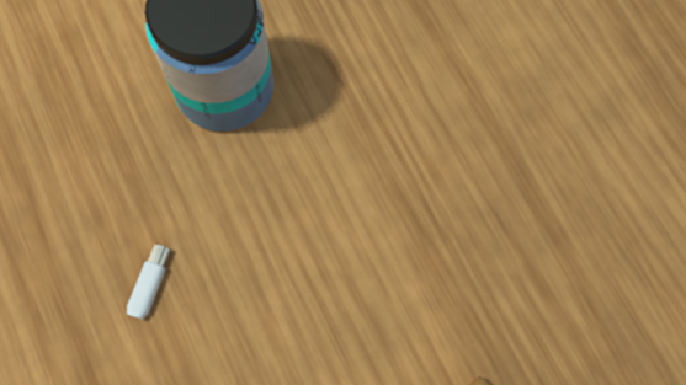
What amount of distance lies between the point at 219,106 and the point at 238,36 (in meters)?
0.083

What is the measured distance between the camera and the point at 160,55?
0.561 meters

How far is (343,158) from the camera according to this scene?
2.185ft

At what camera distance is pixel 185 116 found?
67.4cm

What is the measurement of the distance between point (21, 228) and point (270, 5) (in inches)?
10.89

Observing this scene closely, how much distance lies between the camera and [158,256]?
62.7 centimetres

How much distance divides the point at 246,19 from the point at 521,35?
0.894 feet

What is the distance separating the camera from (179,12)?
0.549 metres

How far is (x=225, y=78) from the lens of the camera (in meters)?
0.572

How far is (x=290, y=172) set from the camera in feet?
2.170

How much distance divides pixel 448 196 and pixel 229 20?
0.232 meters

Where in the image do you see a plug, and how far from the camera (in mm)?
(148, 283), 619 mm

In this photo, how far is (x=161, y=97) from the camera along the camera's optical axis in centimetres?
67.8

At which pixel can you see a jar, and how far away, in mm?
(211,43), 543 mm

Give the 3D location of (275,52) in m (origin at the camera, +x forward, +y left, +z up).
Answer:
(0.693, 0.059, 0.122)

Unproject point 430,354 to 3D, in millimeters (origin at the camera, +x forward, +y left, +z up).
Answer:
(621, -67, -125)
